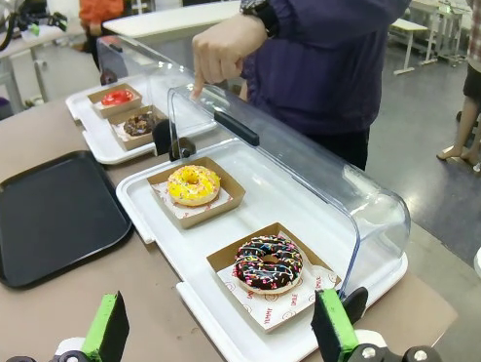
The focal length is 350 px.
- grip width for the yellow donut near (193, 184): 9.1 centimeters
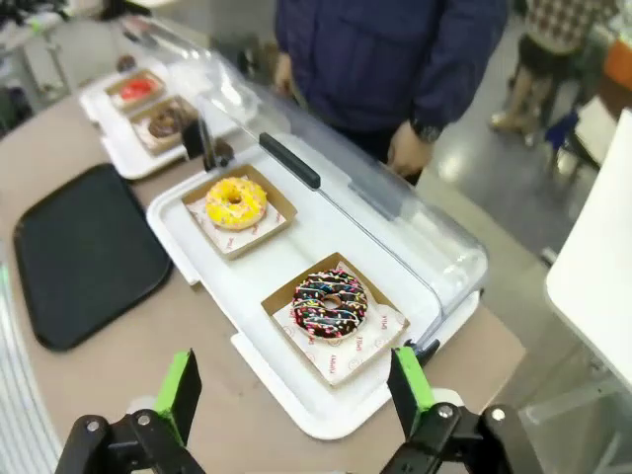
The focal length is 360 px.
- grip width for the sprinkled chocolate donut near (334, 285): 9.0 centimeters
